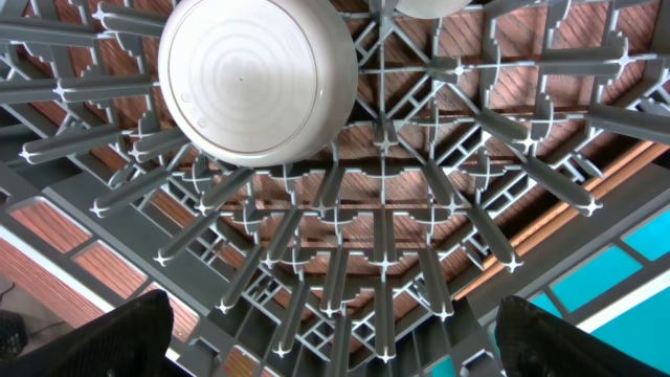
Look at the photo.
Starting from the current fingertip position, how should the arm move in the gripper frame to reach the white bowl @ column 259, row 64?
Left: 1.5 inches, then up: 2.1 inches, then forward: 4.5 inches.
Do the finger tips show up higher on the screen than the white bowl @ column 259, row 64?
No.
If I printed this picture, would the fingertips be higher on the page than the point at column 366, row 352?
Yes.
